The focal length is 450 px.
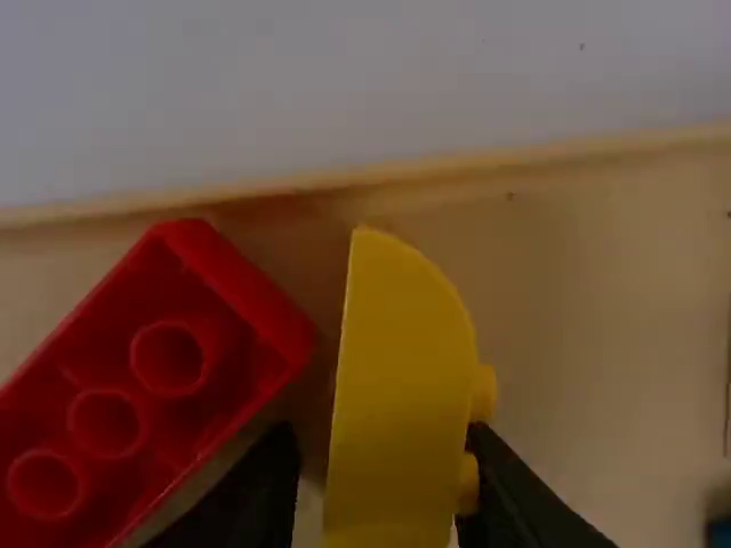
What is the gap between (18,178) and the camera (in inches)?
3.65

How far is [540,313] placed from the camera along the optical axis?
0.310 feet

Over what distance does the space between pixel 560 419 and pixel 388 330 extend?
0.054 m

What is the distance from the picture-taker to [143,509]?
0.080 metres

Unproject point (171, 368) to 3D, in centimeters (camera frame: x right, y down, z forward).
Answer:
(-3.5, 1.5, 7.5)

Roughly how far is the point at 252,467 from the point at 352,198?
5.3 centimetres

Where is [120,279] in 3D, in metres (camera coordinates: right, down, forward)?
(-0.042, 0.000, 0.073)

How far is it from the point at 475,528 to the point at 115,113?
108mm

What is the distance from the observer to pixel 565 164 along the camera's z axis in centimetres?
8.8

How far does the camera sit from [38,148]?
0.092 m

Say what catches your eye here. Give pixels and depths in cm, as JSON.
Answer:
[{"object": "red brick", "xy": [161, 377], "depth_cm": 7.4}, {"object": "curved yellow block", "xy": [399, 401], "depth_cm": 6.9}]

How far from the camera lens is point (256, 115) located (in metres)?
0.091

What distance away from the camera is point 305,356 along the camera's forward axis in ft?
0.244

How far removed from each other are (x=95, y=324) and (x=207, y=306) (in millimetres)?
20

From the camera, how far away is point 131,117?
0.299ft
